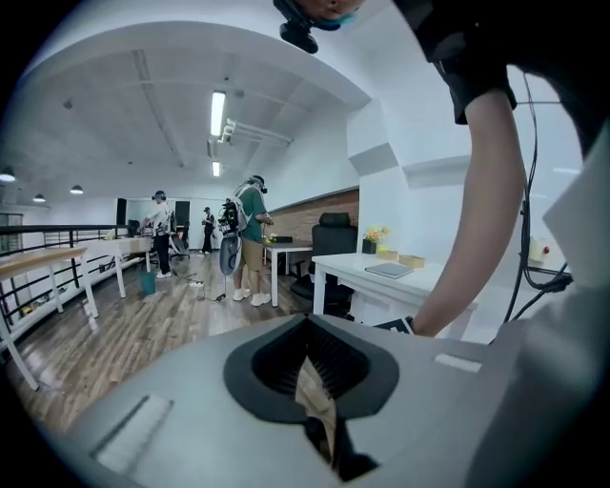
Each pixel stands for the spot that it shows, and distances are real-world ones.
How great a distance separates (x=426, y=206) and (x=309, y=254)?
72.64 inches

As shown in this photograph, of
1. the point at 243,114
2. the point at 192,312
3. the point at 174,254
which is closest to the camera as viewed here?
the point at 192,312

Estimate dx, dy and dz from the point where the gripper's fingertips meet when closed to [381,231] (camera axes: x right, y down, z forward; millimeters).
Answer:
(560, -154, 880)

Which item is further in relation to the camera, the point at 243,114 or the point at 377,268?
the point at 243,114

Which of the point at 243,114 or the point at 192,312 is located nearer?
the point at 192,312

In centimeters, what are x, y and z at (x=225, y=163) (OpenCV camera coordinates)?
(-265.0, -274.0, 415.4)

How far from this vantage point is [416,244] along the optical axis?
105.8 cm

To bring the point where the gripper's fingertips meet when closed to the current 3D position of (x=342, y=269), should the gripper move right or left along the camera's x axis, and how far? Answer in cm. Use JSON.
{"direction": "right", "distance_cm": 18.6}

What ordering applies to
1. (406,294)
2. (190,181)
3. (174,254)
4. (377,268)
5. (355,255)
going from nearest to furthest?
(406,294) → (377,268) → (355,255) → (174,254) → (190,181)

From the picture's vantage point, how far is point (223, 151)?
3380 millimetres

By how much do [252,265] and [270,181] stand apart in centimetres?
285.6

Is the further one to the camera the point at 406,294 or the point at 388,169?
the point at 388,169

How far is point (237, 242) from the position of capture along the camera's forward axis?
4.789 ft

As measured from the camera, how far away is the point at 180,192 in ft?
13.438

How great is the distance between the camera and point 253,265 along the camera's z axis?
1.600 meters

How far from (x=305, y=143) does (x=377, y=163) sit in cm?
169.6

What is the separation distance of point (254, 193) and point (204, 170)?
4.768 m

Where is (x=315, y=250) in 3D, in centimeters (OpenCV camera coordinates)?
(12.2, 6.2, 165.0)

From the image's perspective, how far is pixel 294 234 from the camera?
287.7 centimetres

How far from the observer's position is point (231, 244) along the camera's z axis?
1.444 meters

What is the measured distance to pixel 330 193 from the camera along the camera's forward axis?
1.856 m

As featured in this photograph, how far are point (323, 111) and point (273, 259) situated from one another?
2.373 m

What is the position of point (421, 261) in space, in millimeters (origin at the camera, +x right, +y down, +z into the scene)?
(664, 95, 689)

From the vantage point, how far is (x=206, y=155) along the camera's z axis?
3901mm

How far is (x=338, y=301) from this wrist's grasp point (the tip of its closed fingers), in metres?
1.091

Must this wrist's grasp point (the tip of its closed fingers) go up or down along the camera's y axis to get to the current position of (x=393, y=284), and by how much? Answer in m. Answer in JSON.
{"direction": "down", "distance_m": 0.098}

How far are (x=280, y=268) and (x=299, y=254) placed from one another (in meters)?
0.663
